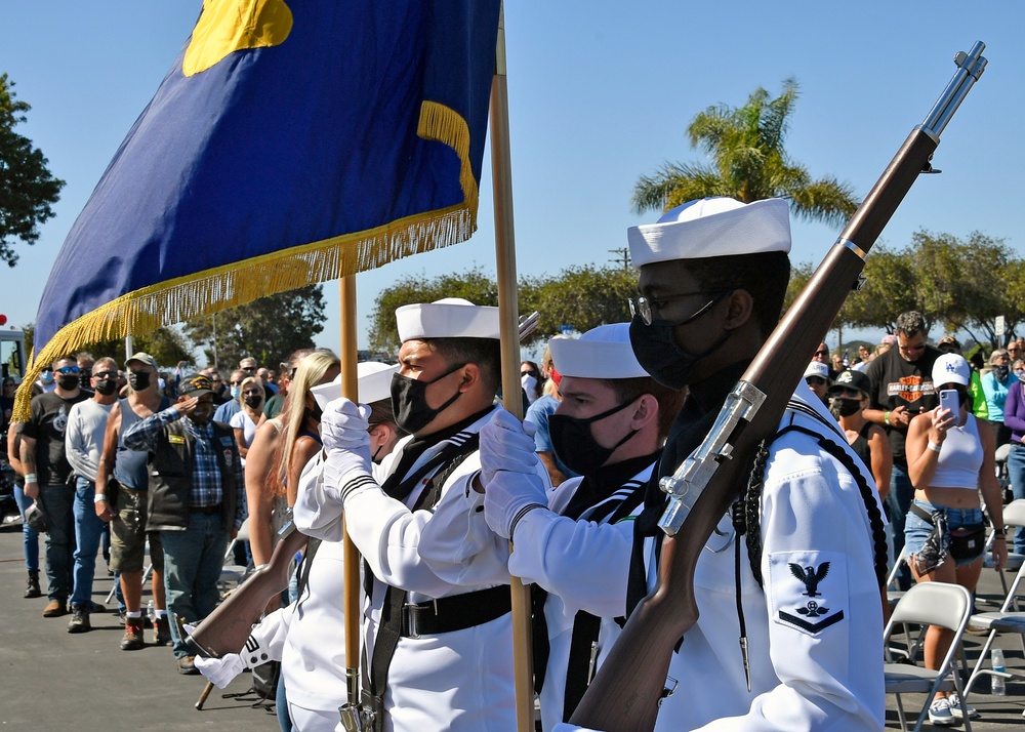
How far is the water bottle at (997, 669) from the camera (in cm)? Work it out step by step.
Edge pixels: (997, 648), (998, 696)
Real size ≈ 30.6 cm
Size in pixels = √((998 - 997)² + (696 - 648)²) = 48 px
Focal length ≈ 1070 px
Distance from the camera = focal length × real size / size in pixels = 1070 × 30.6 / 48 = 682.1 cm
